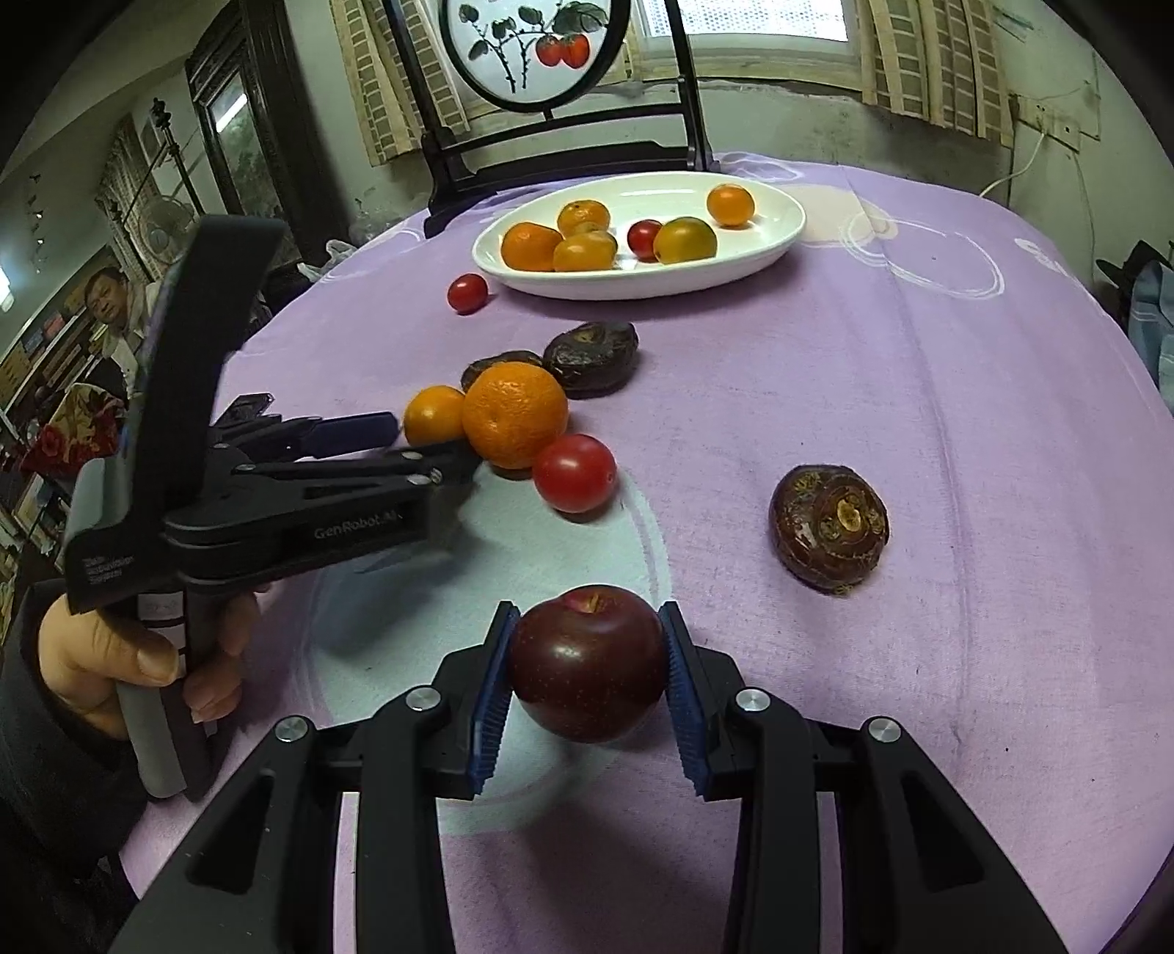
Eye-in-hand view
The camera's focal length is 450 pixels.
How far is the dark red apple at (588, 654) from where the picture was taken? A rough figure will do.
About 9 cm.
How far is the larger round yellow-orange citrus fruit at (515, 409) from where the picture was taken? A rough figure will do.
About 17 cm.
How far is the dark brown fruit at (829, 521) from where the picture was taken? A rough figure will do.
About 13 cm.
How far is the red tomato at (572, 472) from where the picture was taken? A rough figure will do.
About 16 cm.
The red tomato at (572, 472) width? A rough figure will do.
About 3 cm.
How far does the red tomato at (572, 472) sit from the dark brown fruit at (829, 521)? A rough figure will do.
About 9 cm.
